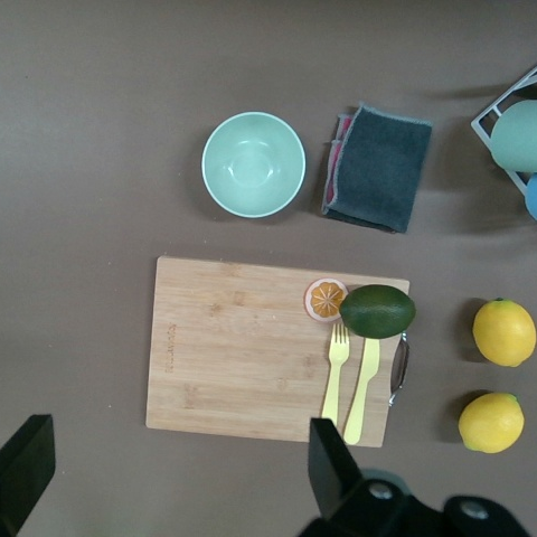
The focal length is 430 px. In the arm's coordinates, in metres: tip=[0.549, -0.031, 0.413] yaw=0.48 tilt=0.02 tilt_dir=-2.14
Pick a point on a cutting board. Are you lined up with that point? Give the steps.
Cutting board: at (239, 368)
Spot straight below the gripper: (208, 277)
Gap right in the image ≈ 0.040 m
Gap up in the image ≈ -0.125 m
Image right, in the arm's axes = (cos(yaw), sin(yaw)) = (cos(0.48), sin(0.48)) = (0.887, 0.462)
Image up, in the arm's axes = (-sin(yaw), cos(yaw)) = (-0.462, 0.887)
Move = gap right × image right + gap up × image up = 0.040 × (0.887, 0.462) + (-0.125) × (-0.462, 0.887) = (0.093, -0.092) m
New position = tip + move = (0.549, -0.031) + (0.093, -0.092) = (0.642, -0.123) m
Distance to move = √(0.093² + (-0.092)²) = 0.131 m
Lined up (within 0.02 m)? 0.131 ≥ 0.02, so no
